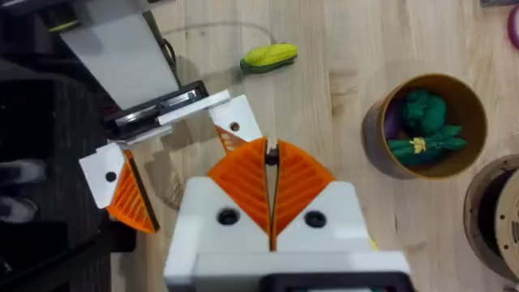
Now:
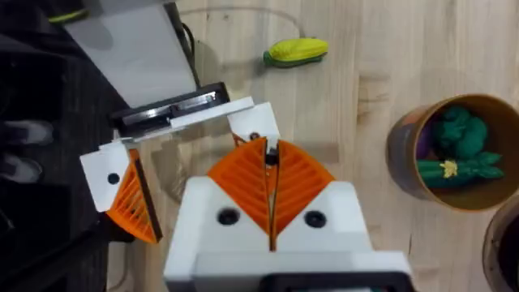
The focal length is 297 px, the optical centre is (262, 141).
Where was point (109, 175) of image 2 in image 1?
[107, 174]
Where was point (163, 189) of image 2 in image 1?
[158, 196]
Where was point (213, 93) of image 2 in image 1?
[193, 90]
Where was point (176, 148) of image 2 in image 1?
[167, 157]
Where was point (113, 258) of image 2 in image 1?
[115, 267]
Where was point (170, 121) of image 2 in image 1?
[158, 119]
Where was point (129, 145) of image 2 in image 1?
[123, 146]
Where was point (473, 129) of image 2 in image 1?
[434, 106]
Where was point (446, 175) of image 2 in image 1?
[416, 151]
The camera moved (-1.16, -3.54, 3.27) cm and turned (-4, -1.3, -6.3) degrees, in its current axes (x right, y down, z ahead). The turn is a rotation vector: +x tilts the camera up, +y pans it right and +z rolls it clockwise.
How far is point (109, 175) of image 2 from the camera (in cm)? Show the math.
Same point in image 1: (107, 174)
Lens distortion: small
Without the rotation = (107, 174) rotated by (4, 1.3, 6.3) degrees = (114, 136)
Parallax in y = 136 - 175 = -39 px
Pixels from centre = 136 - 141 = -5 px
Depth = (focal length · move down - pixels from centre · move ahead) / parallax = (297 · (-3.54) - (-5) · 3.27) / (-39) = (-1051.38 - (-16.35)) / (-39) = -1035.03 / (-39) = 26.5 cm
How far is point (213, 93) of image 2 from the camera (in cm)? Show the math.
Same point in image 1: (193, 90)
Lens distortion: small
Without the rotation = (193, 90) rotated by (4, 1.3, 6.3) degrees = (206, 62)
Parallax in y = 62 - 93 = -31 px
Pixels from centre = 62 - 141 = -79 px
Depth = (focal length · move down - pixels from centre · move ahead) / parallax = (297 · (-3.54) - (-79) · 3.27) / (-31) = (-1051.38 - (-258.33)) / (-31) = -793.05 / (-31) = 25.6 cm
